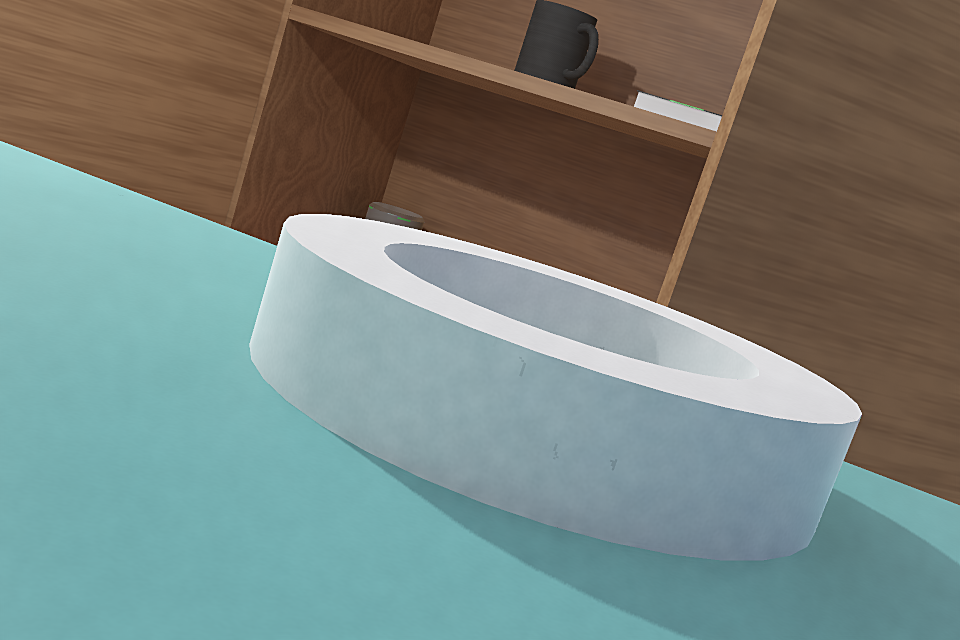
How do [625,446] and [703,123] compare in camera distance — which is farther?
[703,123]

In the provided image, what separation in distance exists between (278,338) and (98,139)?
944 mm

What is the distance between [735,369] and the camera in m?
0.216

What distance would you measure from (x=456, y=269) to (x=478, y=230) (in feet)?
3.832

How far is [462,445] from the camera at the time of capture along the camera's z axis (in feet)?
0.509

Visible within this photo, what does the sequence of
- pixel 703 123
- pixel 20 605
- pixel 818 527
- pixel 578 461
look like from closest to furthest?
pixel 20 605
pixel 578 461
pixel 818 527
pixel 703 123

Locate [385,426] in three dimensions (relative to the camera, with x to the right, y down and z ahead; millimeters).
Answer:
(-14, 16, 160)

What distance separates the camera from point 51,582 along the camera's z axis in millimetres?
99

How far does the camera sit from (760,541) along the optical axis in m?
0.168

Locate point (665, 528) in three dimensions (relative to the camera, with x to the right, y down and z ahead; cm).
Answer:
(2.8, 3.1, 15.8)

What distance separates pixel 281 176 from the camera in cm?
122.3

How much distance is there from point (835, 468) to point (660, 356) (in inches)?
2.43

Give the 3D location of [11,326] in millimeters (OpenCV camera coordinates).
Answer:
(-73, 1, 166)

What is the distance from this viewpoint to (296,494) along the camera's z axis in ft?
0.449

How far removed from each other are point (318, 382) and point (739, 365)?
9.2 cm

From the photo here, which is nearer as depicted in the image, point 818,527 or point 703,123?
point 818,527

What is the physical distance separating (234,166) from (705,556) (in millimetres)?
1058

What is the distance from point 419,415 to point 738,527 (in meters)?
0.053

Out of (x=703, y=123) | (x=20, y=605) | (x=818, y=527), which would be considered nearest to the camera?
(x=20, y=605)

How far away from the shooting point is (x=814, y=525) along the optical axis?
184 mm

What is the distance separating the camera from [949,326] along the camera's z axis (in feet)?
2.454

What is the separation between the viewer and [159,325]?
19.2cm
